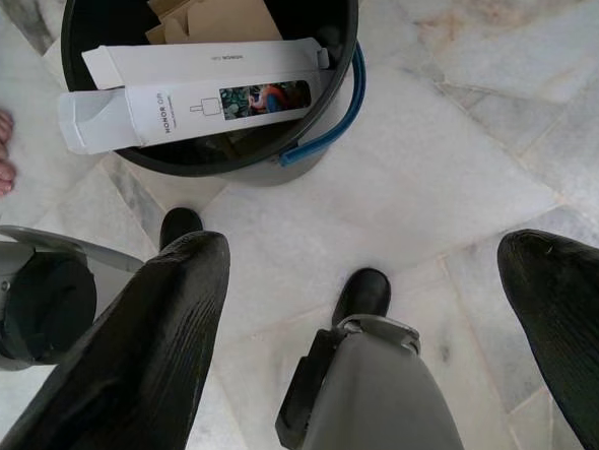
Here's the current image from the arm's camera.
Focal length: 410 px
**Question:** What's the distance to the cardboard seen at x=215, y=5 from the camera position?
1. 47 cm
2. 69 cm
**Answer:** 1

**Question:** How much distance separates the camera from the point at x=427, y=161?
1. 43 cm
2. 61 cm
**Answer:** 2

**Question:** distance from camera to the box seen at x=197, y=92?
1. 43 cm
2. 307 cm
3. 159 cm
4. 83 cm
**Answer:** 1

